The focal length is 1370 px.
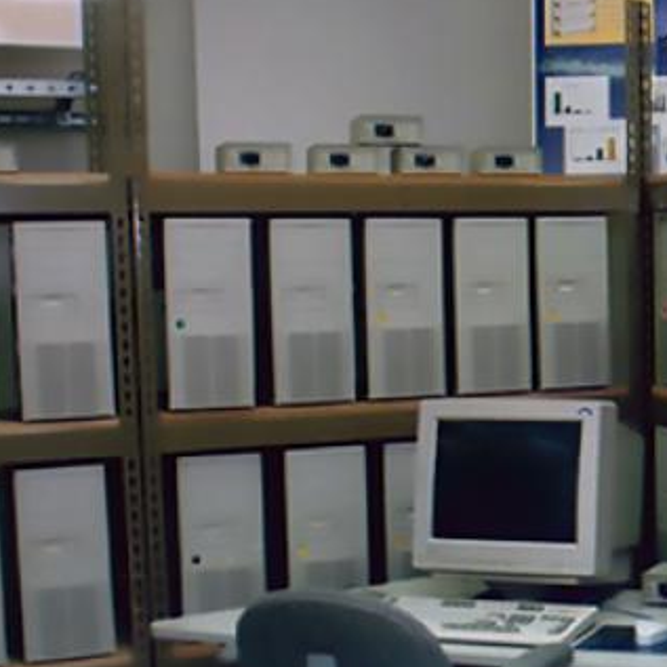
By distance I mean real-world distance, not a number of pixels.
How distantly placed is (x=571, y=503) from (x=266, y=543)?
0.68 meters

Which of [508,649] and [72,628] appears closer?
[508,649]

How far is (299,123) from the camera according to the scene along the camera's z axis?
14.7 feet

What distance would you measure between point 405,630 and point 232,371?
0.90 metres

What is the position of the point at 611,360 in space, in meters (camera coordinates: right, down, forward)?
(0.63, 0.06, 3.08)

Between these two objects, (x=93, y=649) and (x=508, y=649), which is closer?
(x=508, y=649)

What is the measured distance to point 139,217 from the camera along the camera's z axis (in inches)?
108

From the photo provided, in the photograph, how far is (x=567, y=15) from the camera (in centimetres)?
431

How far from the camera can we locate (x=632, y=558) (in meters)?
2.91

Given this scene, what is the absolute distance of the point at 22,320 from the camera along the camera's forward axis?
106 inches

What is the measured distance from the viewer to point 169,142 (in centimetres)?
446

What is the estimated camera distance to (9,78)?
4.26 m

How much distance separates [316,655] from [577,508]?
2.20ft

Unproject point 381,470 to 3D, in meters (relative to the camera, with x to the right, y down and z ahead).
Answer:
(0.10, 0.29, 2.92)

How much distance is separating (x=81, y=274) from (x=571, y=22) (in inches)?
86.4

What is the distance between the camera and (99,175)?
8.93 ft

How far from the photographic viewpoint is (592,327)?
3044mm

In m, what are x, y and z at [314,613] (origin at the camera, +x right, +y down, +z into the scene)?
(-0.03, 0.43, 2.09)

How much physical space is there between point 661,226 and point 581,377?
0.38 m

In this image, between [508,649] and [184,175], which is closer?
[508,649]

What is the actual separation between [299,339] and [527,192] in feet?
1.95
